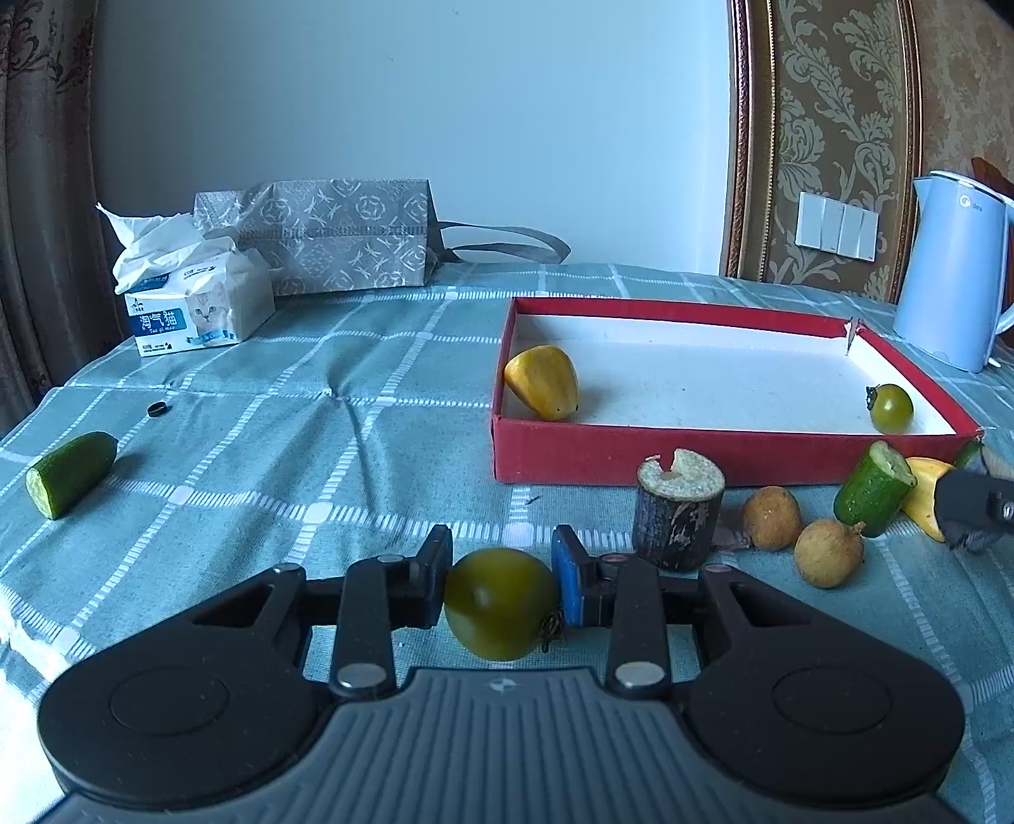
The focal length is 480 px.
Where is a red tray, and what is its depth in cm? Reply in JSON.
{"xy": [592, 452], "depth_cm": 20.3}
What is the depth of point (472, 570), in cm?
12.0
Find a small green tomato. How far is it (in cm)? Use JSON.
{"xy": [891, 407], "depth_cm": 23.0}
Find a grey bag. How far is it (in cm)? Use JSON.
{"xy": [335, 234], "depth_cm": 46.4}
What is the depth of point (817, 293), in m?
0.552
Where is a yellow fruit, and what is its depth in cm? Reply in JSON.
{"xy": [544, 381], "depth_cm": 24.0}
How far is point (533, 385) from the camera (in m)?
0.238
